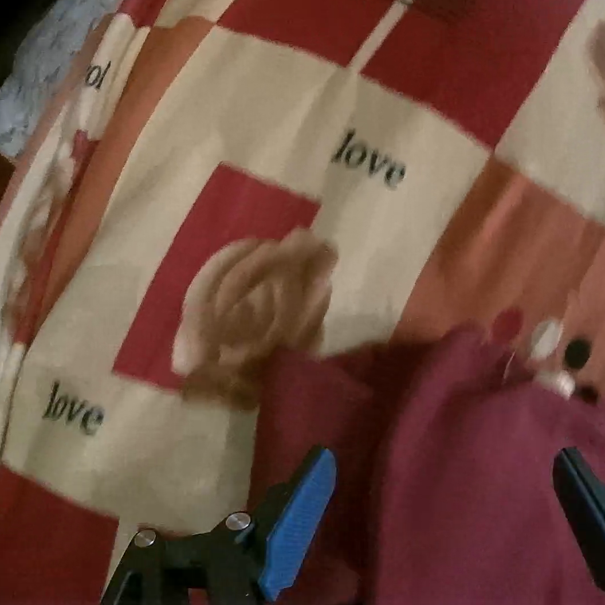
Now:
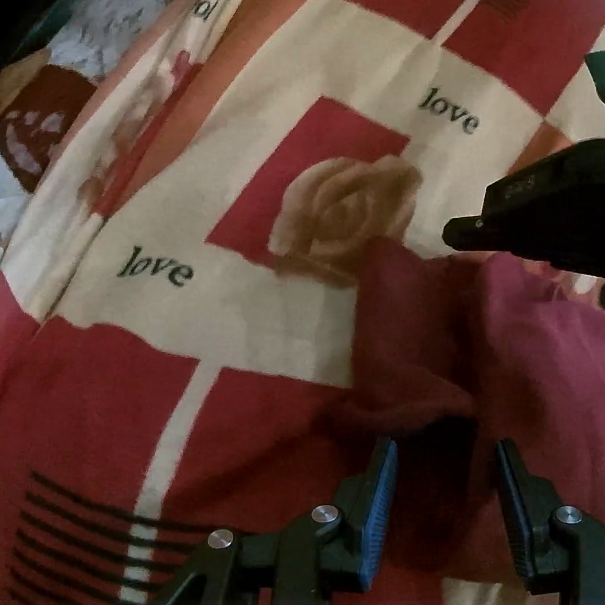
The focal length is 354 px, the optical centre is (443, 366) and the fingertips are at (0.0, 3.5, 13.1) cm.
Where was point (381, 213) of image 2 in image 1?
[291, 305]
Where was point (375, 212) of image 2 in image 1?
[285, 304]
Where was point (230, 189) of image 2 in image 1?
[131, 299]
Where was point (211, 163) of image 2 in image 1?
[112, 269]
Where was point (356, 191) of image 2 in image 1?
[263, 279]
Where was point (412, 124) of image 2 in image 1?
[325, 183]
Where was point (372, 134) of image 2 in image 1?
[279, 204]
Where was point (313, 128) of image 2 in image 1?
[212, 207]
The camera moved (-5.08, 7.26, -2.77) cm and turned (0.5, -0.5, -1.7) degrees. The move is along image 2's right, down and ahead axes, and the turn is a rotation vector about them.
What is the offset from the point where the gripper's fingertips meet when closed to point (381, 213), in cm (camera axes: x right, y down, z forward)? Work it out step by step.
Same point in image 1: (291, 305)
Lens distortion: too large to triangulate
Depth by eye ≈ 25.0 cm
Right of the camera ≈ -4.8 cm
Down from the camera ≈ -11.7 cm
From the fingertips = (right, down, depth) − fingertips = (-4.8, -11.7, 25.0) − (0.0, 3.5, 13.1) = (-4.8, -15.2, 11.9) cm
Is that point where the fingertips would close? no
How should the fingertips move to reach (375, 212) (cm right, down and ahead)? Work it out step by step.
Same point in image 1: (285, 304)
Lens distortion: too large to triangulate
Depth by eye ≈ 24.8 cm
Right of the camera ≈ -5.2 cm
Down from the camera ≈ -11.7 cm
From the fingertips = (right, down, depth) − fingertips = (-5.2, -11.7, 24.8) − (0.0, 3.5, 13.1) = (-5.2, -15.2, 11.7) cm
Is that point where the fingertips would close? no
